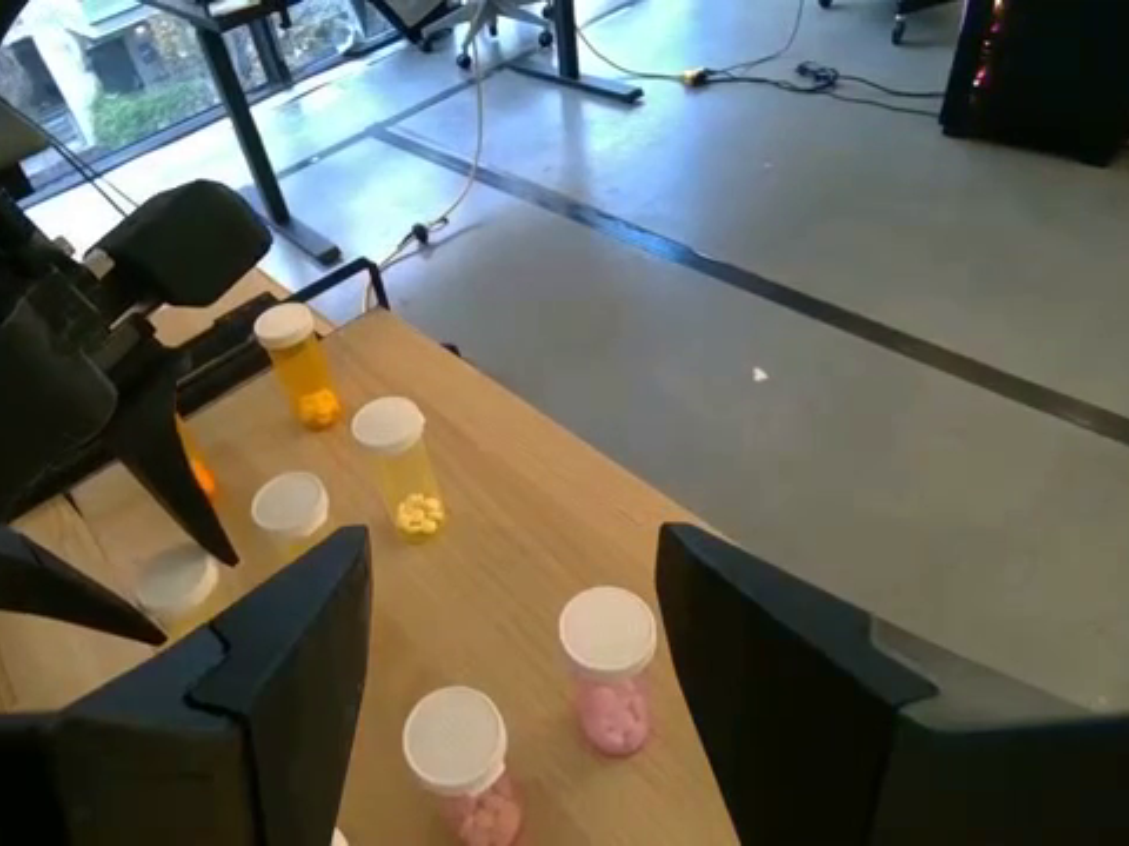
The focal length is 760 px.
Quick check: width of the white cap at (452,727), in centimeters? 2.6cm.
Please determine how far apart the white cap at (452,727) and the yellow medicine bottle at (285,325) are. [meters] 0.209m.
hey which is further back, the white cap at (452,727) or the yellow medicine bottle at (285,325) The yellow medicine bottle.
